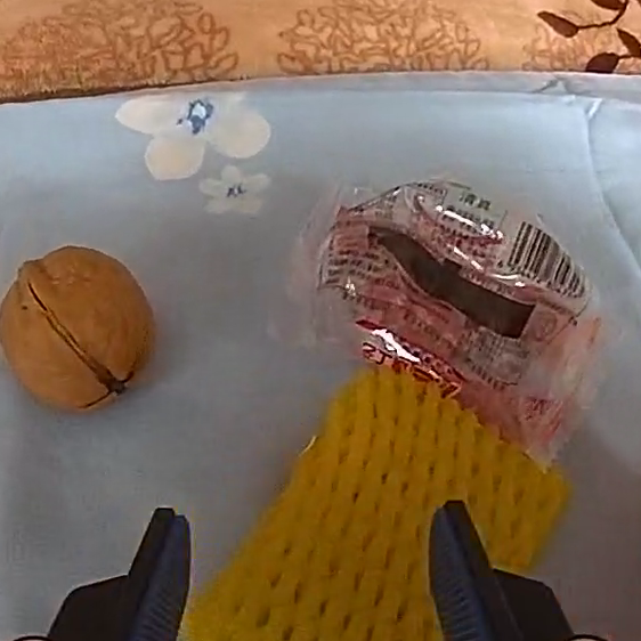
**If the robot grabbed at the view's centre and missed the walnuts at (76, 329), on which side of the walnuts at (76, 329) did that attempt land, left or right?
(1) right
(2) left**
1

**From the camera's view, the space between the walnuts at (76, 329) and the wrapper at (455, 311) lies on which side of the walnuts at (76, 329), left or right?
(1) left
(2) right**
2

